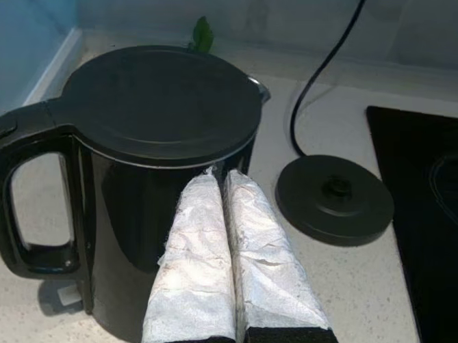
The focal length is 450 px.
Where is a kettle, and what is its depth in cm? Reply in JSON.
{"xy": [151, 118], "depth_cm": 26.3}
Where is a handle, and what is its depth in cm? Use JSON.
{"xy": [24, 135], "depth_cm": 24.7}
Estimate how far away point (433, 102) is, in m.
0.696
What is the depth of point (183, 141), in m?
0.250
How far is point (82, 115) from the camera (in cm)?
25.8
